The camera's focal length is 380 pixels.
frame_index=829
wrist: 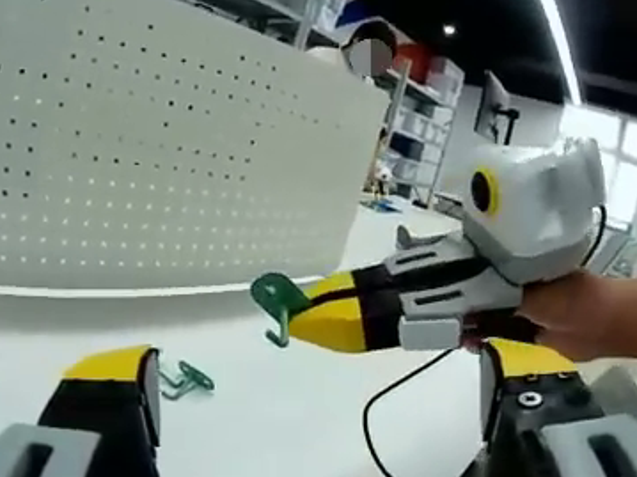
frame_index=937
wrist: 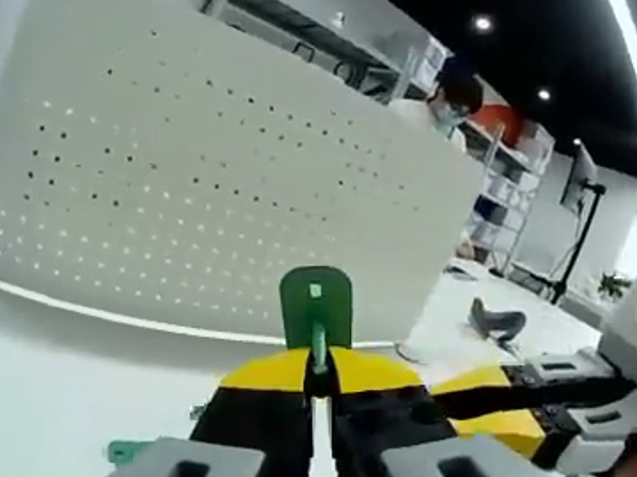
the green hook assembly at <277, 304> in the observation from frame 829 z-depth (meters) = 0.207
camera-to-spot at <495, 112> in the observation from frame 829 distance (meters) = 1.982
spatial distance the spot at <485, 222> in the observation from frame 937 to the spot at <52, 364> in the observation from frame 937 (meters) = 4.428
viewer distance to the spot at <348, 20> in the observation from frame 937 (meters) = 2.853
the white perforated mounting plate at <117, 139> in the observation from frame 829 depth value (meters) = 0.362
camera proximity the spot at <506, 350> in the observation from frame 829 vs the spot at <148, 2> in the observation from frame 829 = spot at <506, 350> in the observation from frame 829
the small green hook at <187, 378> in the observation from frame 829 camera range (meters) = 0.350
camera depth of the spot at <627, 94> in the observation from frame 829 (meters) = 3.740
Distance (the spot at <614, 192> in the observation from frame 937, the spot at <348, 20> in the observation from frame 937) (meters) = 4.598
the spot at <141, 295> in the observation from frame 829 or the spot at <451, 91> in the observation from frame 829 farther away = spot at <451, 91> in the observation from frame 829
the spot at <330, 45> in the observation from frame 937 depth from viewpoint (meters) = 2.621
